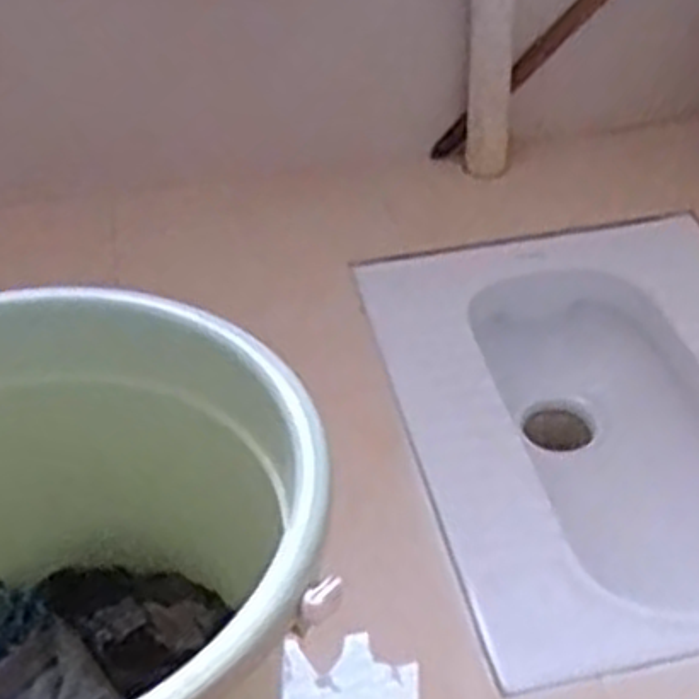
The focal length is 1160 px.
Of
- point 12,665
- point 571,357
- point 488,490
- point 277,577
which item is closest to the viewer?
point 277,577

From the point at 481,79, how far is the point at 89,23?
47.5cm

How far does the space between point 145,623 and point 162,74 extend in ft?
2.63

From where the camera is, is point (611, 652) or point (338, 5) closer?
point (611, 652)

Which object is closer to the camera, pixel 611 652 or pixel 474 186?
pixel 611 652

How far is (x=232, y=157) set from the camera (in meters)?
1.48

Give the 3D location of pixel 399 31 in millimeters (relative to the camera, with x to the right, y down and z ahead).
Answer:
(60, -381, 1382)

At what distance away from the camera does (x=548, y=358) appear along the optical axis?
1.35m

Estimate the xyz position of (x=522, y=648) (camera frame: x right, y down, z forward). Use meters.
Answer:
(0.139, 0.239, 0.936)

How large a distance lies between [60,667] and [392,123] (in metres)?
0.85

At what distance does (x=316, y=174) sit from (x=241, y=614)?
3.168 feet

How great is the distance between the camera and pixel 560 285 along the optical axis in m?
1.32

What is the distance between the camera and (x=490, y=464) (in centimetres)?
110.8

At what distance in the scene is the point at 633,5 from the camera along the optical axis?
4.626ft

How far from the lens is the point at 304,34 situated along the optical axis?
1376 mm

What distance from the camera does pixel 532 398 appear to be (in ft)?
4.50

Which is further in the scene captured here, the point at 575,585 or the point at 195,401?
the point at 575,585

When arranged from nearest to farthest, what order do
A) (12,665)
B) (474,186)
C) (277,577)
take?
(277,577)
(12,665)
(474,186)

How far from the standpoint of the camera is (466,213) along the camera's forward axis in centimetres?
151.4

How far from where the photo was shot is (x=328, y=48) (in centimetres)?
139.0

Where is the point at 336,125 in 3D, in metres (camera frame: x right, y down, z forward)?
(-0.016, -0.281, 1.452)

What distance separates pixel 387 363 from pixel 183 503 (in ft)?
1.10

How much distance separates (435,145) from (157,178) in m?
0.35
